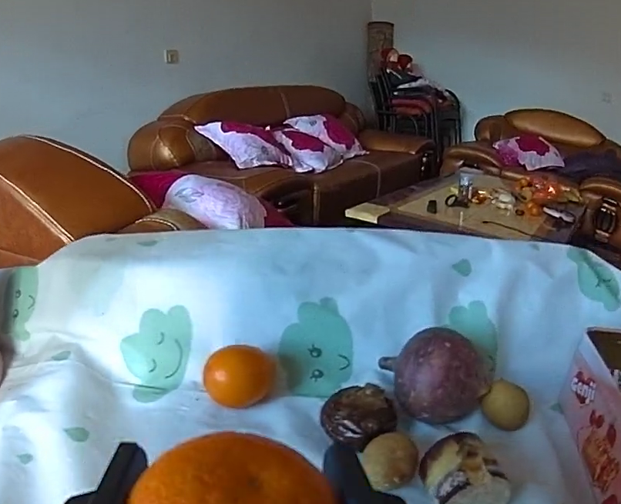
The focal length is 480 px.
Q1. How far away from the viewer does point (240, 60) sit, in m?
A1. about 3.10 m

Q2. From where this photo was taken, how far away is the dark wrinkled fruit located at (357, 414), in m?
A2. about 0.22 m

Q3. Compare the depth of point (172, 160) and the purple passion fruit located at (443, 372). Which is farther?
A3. point (172, 160)

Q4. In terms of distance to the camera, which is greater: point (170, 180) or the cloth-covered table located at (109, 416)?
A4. point (170, 180)

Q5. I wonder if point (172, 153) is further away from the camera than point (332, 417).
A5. yes

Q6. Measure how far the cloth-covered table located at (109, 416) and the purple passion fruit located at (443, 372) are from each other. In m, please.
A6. about 0.18 m

